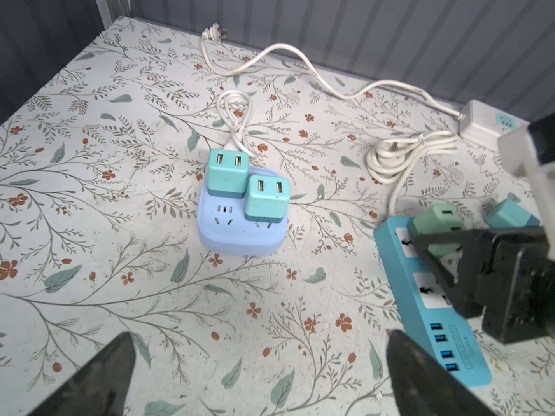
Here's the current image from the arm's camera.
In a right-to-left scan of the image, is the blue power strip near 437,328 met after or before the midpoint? Before
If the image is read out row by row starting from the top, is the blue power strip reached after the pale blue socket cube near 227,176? Yes
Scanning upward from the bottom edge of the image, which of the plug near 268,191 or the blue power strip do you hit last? The plug
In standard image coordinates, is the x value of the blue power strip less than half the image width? No
